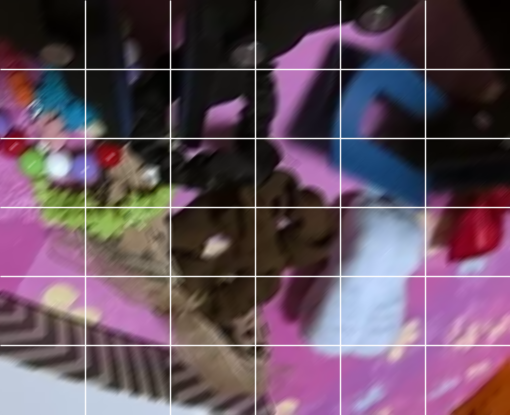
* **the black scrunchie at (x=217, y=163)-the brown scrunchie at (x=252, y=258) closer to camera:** The black scrunchie
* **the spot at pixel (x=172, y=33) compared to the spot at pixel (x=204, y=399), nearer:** The spot at pixel (x=172, y=33)
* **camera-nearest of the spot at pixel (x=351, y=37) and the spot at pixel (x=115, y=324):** The spot at pixel (x=351, y=37)
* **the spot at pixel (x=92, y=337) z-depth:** 18 cm
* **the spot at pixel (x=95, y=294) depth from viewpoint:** 18 cm
